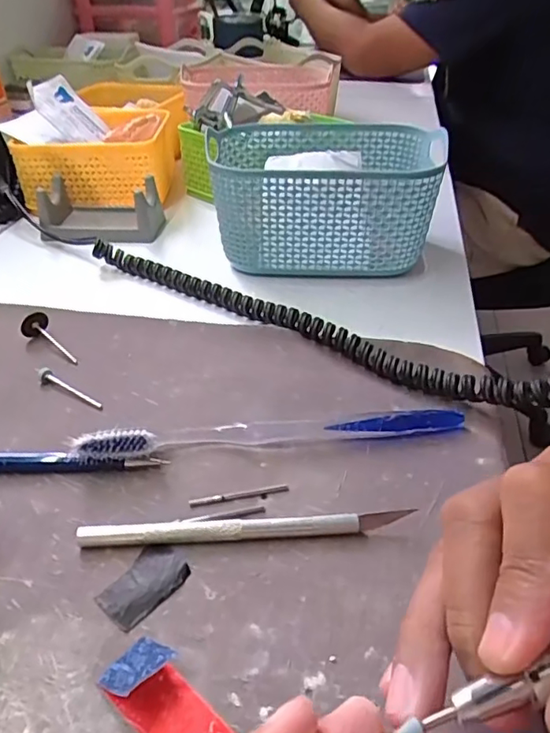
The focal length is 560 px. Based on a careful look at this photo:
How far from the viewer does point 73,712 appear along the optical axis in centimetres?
18.1

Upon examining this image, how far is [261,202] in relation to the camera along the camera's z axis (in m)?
0.381

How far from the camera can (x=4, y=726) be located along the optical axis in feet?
0.587

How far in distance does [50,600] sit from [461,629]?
152 mm

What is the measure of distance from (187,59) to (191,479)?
671mm

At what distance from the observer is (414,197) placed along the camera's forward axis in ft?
1.234

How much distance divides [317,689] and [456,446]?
0.138 meters

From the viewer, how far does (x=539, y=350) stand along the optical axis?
1.648 meters

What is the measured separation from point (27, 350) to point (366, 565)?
242mm

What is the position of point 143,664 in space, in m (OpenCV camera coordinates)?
(-0.043, 0.098, 0.185)

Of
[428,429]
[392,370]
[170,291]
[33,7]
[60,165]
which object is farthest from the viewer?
[33,7]

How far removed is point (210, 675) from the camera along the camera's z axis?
0.190m

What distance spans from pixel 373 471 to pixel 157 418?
0.375 feet

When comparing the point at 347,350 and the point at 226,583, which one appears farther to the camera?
the point at 347,350

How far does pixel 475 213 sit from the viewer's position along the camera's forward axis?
110.0 centimetres

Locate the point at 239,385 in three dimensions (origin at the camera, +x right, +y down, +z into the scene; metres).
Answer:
(-0.020, 0.010, 0.318)

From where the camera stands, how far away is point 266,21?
54.10 inches

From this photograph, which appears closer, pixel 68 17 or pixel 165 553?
pixel 165 553

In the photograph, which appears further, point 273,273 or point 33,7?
point 33,7

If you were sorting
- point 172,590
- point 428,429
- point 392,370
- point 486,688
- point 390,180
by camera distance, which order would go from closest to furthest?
point 486,688
point 172,590
point 428,429
point 392,370
point 390,180

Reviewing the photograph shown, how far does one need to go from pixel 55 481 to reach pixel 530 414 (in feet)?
4.378

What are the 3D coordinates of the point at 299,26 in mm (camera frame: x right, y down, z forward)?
(57, -808, 1337)

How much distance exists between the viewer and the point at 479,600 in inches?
5.53
